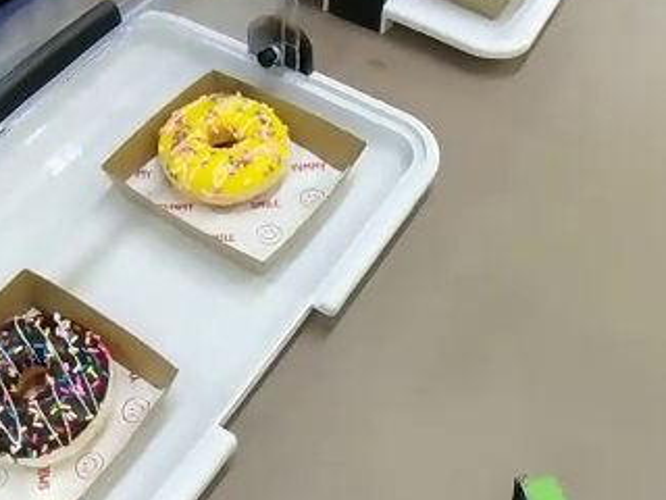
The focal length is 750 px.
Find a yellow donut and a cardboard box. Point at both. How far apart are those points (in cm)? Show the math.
Yellow donut: pixel (225, 144), depth ≈ 55.6 cm
Cardboard box: pixel (248, 232), depth ≈ 51.8 cm
Difference across the image ≈ 7.1 cm
Depth difference = 55.6 - 51.8 = 3.8 cm
Straight-line distance = √(difference across the image² + depth difference²) = √(7.1² + 3.8²) = 8.1 cm
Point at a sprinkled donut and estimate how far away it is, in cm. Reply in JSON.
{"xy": [32, 392], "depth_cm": 41.1}
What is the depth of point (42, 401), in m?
0.406
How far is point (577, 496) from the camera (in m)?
0.422
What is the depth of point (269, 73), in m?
0.585
